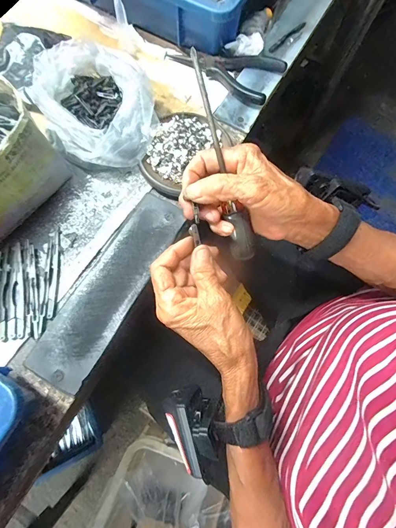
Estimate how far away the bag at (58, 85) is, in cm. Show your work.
Opposite edges: (27, 92), (152, 93)
Physical size parallel to the image plane ≈ 14.6 cm
Size in the image = √((152 - 27)² + (93 - 92)²) = 125 px
Focal length ≈ 300 px
Distance from the camera = focal length × physical size / size in the image = 300 × 14.6 / 125 = 35.0 cm
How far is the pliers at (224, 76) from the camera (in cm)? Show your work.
Opposite edges: (164, 56), (287, 62)
Physical size parallel to the image plane ≈ 16.6 cm
Size in the image = √((287 - 164)² + (62 - 56)²) = 123 px
Distance from the camera = focal length × physical size / size in the image = 300 × 16.6 / 123 = 40.5 cm
